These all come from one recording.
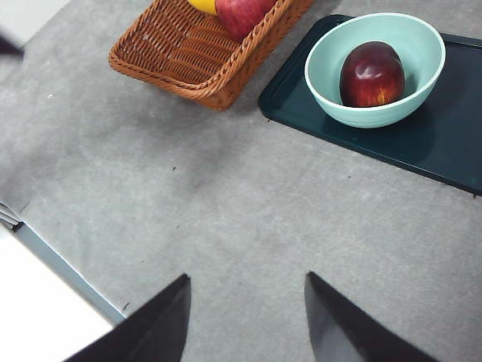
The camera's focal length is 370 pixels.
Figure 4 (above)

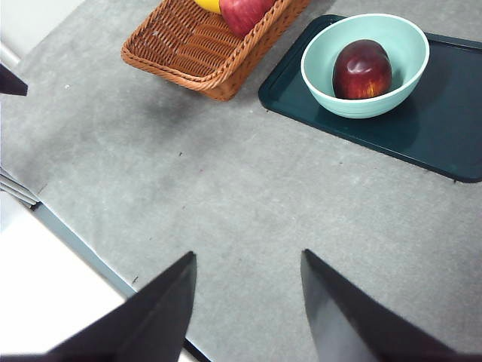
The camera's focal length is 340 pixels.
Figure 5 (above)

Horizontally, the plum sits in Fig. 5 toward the right.
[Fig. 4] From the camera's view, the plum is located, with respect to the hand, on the right.
